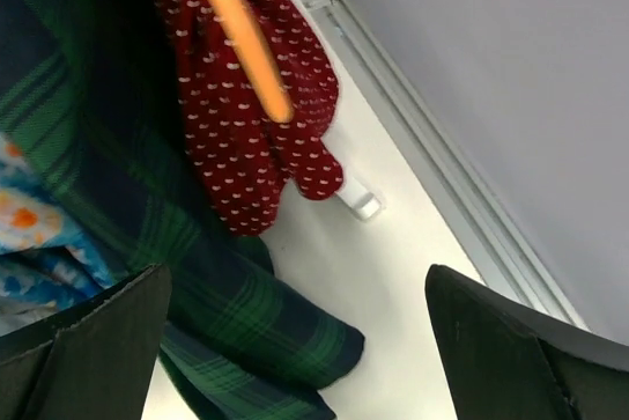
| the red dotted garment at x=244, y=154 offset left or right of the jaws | 3 cm to the left |
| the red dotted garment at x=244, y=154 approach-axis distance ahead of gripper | 11 cm |
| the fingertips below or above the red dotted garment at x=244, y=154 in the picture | below |
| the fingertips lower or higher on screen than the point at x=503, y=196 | lower |
